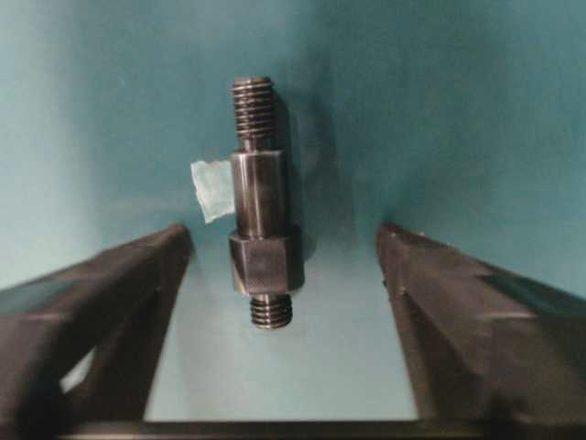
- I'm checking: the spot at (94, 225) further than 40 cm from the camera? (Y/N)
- N
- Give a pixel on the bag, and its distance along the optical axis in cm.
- not in this picture
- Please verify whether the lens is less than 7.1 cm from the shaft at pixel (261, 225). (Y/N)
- N
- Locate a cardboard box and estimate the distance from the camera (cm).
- no cardboard box in view
